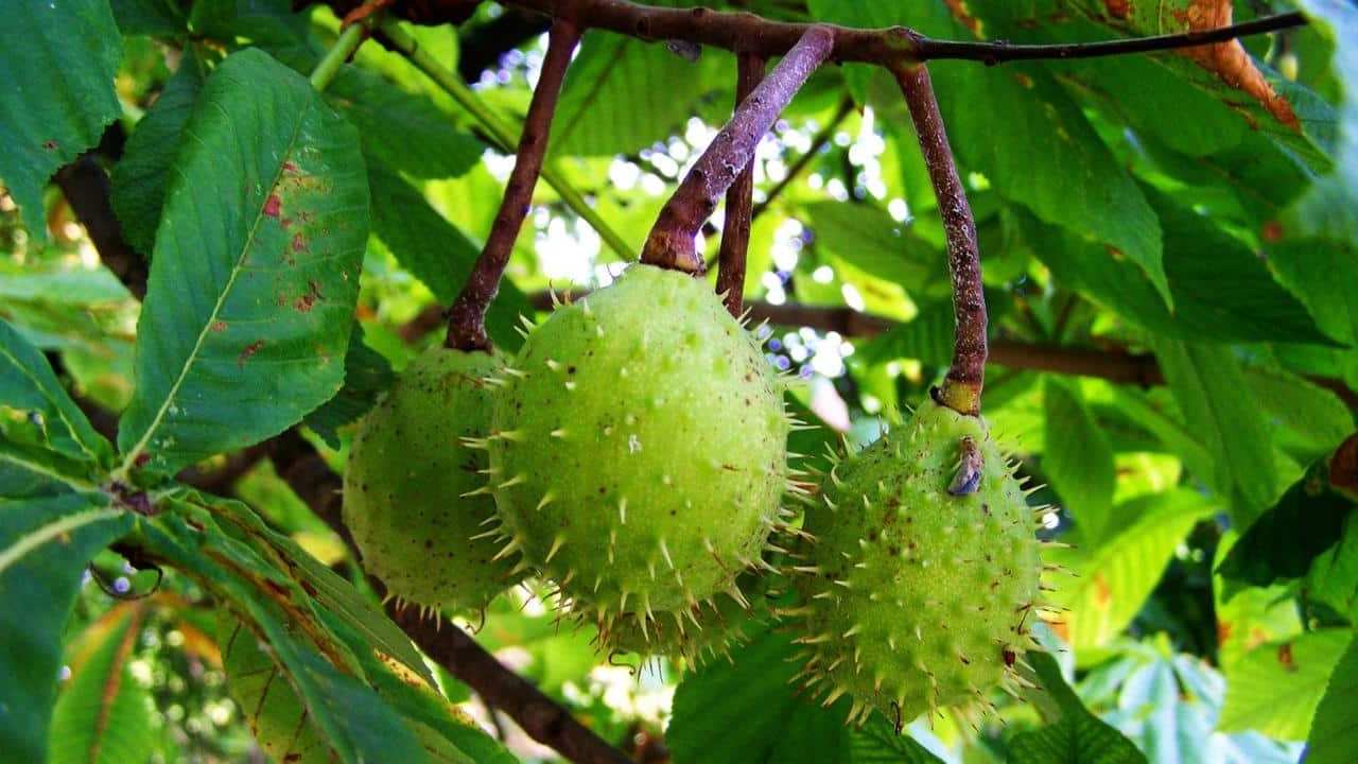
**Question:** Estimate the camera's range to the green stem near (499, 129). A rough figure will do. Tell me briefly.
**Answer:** 34 centimetres or so.

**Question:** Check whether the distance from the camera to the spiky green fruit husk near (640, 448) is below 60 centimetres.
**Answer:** yes

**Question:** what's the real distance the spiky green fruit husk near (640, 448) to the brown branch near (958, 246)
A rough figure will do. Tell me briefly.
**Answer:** They're about 6 centimetres apart.

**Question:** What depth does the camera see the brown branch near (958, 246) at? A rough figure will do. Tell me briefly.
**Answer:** Close to 27 centimetres.

